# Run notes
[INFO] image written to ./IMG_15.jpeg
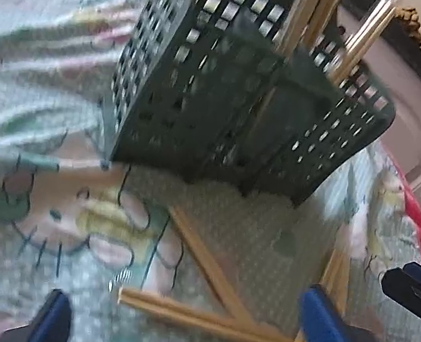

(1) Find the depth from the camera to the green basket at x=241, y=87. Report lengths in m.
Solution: 0.197
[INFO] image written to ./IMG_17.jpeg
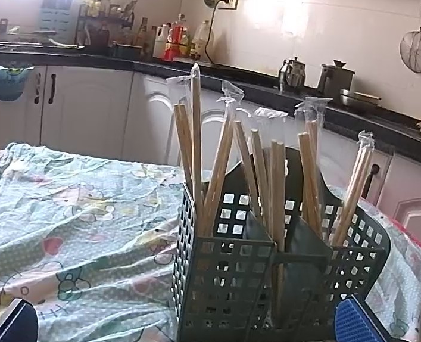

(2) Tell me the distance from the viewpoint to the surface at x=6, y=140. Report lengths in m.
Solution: 1.338
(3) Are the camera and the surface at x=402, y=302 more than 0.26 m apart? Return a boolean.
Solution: True
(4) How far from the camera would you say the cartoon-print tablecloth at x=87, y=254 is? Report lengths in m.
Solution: 0.379
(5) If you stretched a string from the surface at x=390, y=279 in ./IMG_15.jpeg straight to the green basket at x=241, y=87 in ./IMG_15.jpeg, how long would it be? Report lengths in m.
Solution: 0.149
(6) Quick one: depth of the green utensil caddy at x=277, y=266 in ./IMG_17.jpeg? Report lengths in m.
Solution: 0.275
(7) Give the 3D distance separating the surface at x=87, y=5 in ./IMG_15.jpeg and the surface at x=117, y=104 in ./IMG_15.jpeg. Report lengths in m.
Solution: 0.173
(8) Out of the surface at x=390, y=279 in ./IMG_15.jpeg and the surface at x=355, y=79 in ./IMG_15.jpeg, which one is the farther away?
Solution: surface at x=355, y=79 in ./IMG_15.jpeg
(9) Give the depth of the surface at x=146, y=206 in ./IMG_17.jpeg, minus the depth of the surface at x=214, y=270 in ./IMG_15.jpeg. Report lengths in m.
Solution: 0.320
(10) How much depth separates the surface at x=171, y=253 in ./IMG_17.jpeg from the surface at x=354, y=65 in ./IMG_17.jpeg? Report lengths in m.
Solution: 0.989
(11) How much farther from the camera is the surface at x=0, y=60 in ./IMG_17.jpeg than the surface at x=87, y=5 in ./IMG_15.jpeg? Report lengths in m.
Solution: 0.885
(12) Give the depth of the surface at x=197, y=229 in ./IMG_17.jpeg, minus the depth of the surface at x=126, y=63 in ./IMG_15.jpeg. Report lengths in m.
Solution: 0.034
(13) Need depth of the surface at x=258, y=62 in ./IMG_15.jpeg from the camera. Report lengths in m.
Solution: 0.186
